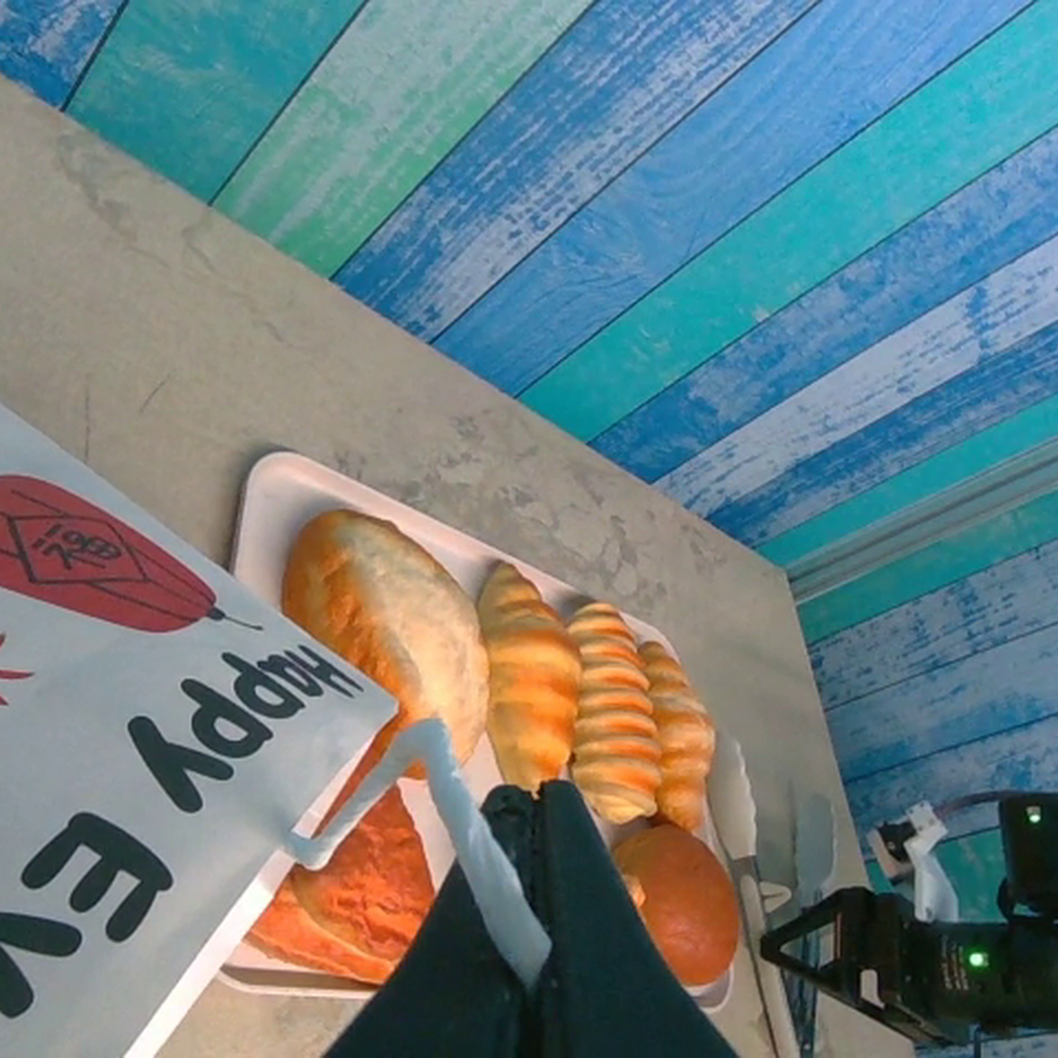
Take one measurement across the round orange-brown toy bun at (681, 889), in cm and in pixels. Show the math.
True size: about 9.3 cm
Edge pixels: (651, 828), (722, 970)
Size in pixels = sqrt((722 - 651)^2 + (970 - 828)^2) = 159 px
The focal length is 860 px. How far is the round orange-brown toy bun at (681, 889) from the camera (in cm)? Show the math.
Depth = focal length * true size / size in pixels = 860 * 9.3 / 159 = 50.3 cm
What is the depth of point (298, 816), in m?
0.150
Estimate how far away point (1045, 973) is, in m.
0.469
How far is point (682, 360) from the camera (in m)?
0.723
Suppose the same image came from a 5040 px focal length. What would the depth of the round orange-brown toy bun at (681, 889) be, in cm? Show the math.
Depth = focal length * true size / size in pixels = 5040 * 9.3 / 159 = 294.8 cm
